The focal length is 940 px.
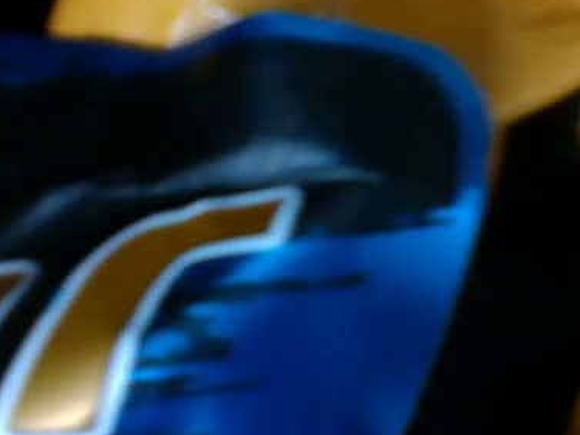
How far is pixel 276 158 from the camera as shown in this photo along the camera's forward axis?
0.097m

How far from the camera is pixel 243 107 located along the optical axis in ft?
0.327

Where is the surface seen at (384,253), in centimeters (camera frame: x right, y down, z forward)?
(0.9, 0.4, 9.3)

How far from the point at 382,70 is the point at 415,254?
21 mm

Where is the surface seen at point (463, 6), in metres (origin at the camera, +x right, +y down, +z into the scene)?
(0.021, -0.026, 0.115)

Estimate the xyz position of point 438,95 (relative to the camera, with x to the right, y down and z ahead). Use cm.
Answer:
(1.6, -1.3, 10.1)

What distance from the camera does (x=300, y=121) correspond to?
0.323 feet

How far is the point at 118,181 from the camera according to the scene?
100 mm

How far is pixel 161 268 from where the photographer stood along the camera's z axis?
3.63 inches

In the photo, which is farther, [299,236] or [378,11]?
[378,11]

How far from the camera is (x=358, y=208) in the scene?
0.094 meters

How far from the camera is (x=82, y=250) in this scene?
3.78 inches

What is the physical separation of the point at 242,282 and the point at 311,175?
0.014m

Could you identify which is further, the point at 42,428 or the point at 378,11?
the point at 378,11

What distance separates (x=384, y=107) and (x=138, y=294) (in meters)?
0.032

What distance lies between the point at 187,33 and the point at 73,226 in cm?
2.9

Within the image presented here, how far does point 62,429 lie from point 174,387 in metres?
0.011

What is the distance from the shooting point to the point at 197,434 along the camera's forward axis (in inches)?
3.47

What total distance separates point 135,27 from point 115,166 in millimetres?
21

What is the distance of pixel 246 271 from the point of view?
0.091 metres
